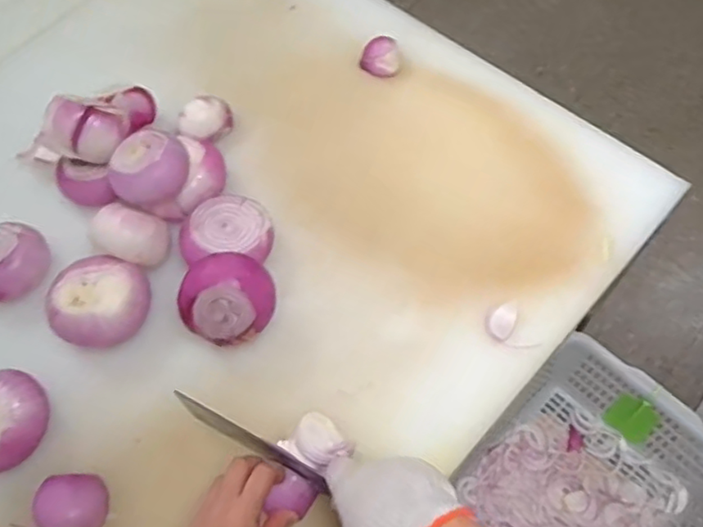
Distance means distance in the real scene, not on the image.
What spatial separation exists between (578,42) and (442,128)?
121.8 centimetres

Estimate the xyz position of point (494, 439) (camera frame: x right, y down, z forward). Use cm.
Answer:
(23.5, 29.0, 103.9)

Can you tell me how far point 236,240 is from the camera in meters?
0.658

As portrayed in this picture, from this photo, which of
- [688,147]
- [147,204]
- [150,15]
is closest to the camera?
[147,204]

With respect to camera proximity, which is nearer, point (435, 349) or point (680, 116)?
point (435, 349)

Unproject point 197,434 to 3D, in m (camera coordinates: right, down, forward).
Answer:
(-0.154, 0.171, 0.635)

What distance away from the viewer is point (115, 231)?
0.645 metres

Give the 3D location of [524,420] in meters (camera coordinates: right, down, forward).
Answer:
(0.289, 0.261, 1.056)

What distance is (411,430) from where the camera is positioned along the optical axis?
1.995 ft

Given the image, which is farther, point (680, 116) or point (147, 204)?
point (680, 116)

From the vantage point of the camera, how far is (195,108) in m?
0.753

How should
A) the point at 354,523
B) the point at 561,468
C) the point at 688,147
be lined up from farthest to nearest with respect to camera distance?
the point at 688,147 > the point at 561,468 > the point at 354,523

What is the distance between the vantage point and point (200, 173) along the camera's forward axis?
705 millimetres

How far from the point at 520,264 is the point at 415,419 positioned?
0.650 ft

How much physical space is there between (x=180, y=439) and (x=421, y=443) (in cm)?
24.1

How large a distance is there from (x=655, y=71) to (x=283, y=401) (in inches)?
61.47

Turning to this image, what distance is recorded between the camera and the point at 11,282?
0.691 m

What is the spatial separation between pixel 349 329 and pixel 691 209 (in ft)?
3.960

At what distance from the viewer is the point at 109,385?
644mm

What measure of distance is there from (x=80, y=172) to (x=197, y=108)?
0.501 feet

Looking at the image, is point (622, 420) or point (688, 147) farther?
point (688, 147)

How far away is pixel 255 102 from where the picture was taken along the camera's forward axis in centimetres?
80.7

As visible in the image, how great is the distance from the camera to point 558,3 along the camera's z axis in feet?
5.957
